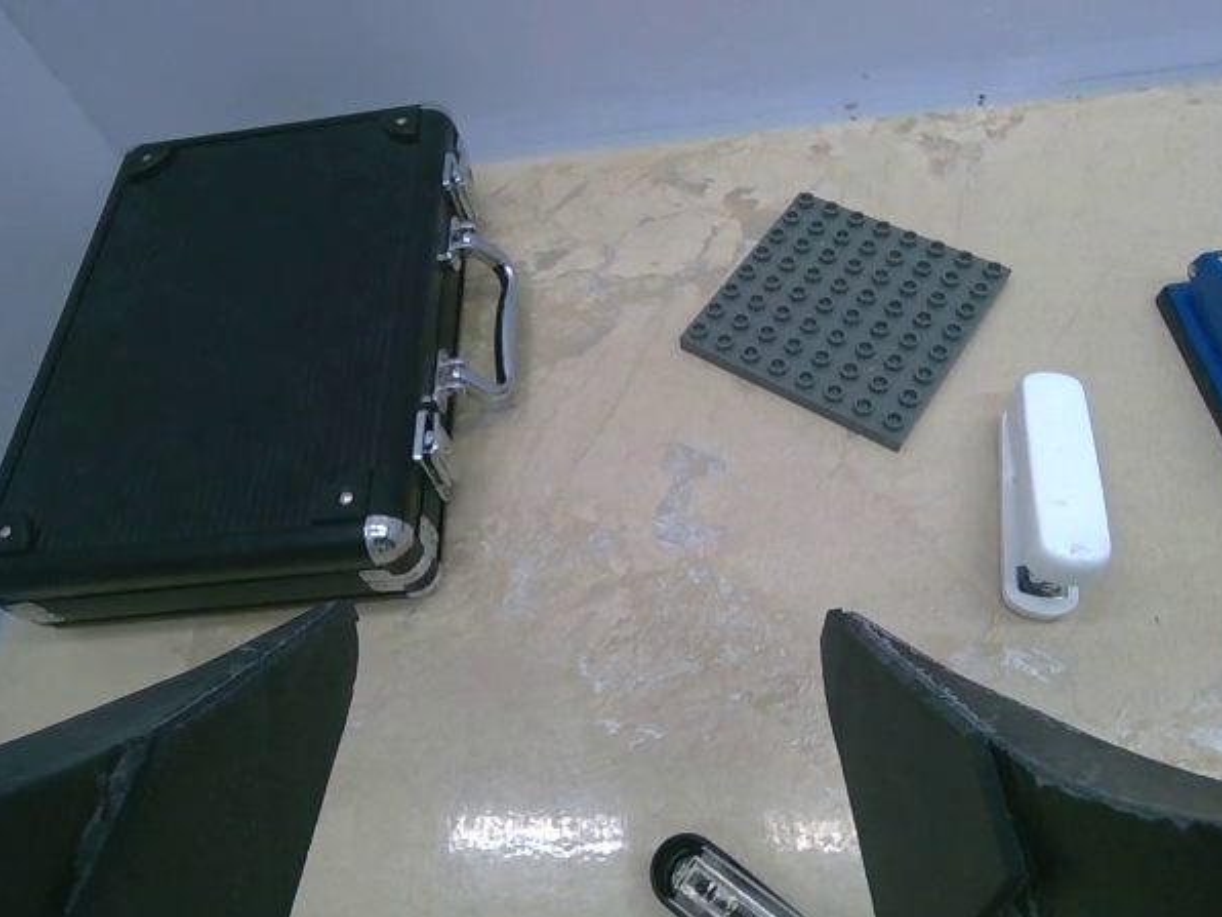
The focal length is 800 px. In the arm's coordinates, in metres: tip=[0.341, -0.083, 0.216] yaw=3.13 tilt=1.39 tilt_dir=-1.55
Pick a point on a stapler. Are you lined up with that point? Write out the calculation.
Stapler: at (1218, 312)
Spot straight below the gripper: (680, 820)
Gap right in the image ≈ 0.264 m
Gap up in the image ≈ 0.212 m
Image right, in the arm's axes = (cos(yaw), sin(yaw)) = (cos(3.13), sin(3.13)) = (-1.000, 0.012)
Image up, in the arm's axes = (-sin(yaw), cos(yaw)) = (-0.012, -1.000)
Move = gap right · image right + gap up · image up = 0.264 · (-1.000, 0.012) + 0.212 · (-0.012, -1.000) = (-0.267, -0.209) m
New position = tip + move = (0.341, -0.083) + (-0.267, -0.209) = (0.074, -0.292) m
Length of the move = √((-0.267)² + (-0.209)²) = 0.339 m
Lined up (within 0.02 m)? 0.339 ≥ 0.02, so no
